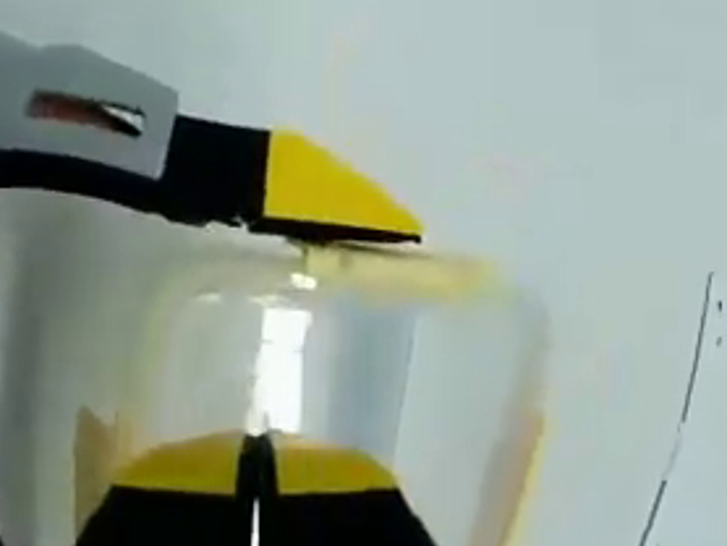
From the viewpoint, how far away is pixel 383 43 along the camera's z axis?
0.728ft

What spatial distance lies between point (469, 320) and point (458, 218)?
0.159ft

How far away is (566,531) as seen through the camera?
33.5 centimetres

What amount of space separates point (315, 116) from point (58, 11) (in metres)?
0.106

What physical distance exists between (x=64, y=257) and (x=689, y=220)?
410 mm

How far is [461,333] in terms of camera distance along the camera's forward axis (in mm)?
259

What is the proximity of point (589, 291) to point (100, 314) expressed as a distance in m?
0.260

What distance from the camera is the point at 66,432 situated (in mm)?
175

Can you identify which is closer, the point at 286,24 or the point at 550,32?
the point at 286,24

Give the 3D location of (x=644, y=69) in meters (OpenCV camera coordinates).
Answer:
(0.202, -0.130, 0.329)

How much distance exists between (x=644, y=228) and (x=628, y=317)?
58mm

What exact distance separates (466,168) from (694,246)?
254mm

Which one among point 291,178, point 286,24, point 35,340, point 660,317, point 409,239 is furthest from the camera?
point 660,317

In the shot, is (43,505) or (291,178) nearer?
(291,178)

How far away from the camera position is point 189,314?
0.193 meters

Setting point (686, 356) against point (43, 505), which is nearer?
point (43, 505)

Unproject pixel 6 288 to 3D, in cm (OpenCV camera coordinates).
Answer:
(-12.0, 0.9, 15.9)

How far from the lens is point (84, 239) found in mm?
171

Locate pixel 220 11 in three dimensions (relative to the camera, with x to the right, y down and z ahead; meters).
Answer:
(-0.051, -0.098, 0.185)

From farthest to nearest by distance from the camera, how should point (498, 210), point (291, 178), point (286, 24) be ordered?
1. point (498, 210)
2. point (286, 24)
3. point (291, 178)

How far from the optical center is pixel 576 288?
0.301m

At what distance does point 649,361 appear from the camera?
357 mm

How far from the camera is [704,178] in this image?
1.263ft
